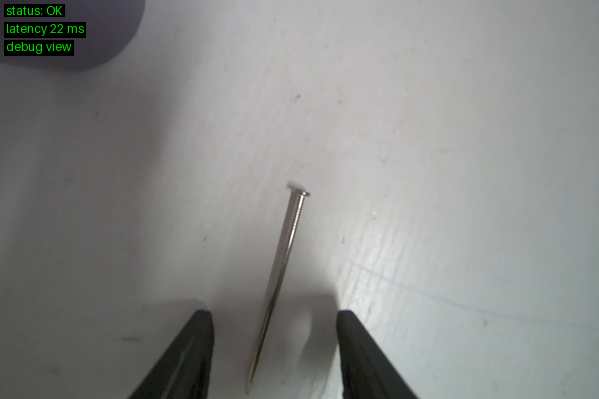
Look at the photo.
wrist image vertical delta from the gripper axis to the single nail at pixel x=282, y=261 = up 0.6 inches
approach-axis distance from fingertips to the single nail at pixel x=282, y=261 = 0.5 inches
